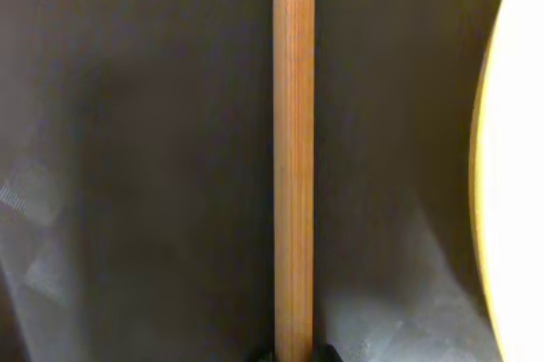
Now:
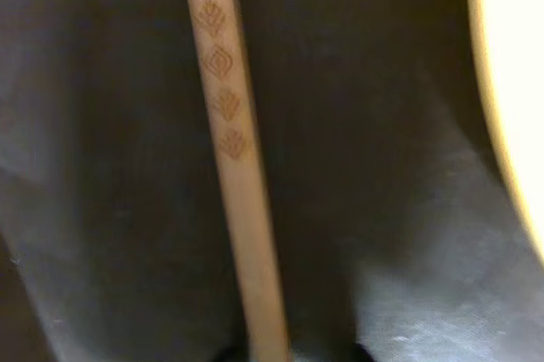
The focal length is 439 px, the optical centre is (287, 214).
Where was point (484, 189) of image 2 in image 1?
[472, 328]
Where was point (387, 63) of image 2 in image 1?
[395, 220]
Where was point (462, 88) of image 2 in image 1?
[457, 244]
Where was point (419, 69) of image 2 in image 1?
[422, 226]
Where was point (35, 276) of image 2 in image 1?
out of view
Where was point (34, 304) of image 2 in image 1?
out of view
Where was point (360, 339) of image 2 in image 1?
on the gripper
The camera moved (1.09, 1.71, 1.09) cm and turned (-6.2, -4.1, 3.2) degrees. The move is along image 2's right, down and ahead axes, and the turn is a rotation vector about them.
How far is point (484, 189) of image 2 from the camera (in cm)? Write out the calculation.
Same point in image 1: (472, 328)
Lens distortion: small
Without the rotation = (472, 328) rotated by (6.2, 4.1, -3.2) degrees = (511, 270)
Parallax in y = 270 - 189 = 81 px
Pixels from centre = 270 - 214 = 56 px
Depth = (focal length * move down - pixels from centre * move ahead) / parallax = (439 * 1.71 - 56 * 1.09) / 81 = (750.69 - 61.04) / 81 = 689.65 / 81 = 8.5 cm
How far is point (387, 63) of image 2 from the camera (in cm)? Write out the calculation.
Same point in image 1: (395, 220)
Lens distortion: small
Without the rotation = (395, 220) rotated by (6.2, 4.1, -3.2) degrees = (428, 165)
Parallax in y = 165 - 63 = 102 px
Pixels from centre = 165 - 214 = -49 px
Depth = (focal length * move down - pixels from centre * move ahead) / parallax = (439 * 1.71 - (-49) * 1.09) / 102 = (750.69 - (-53.41)) / 102 = 804.1 / 102 = 7.9 cm
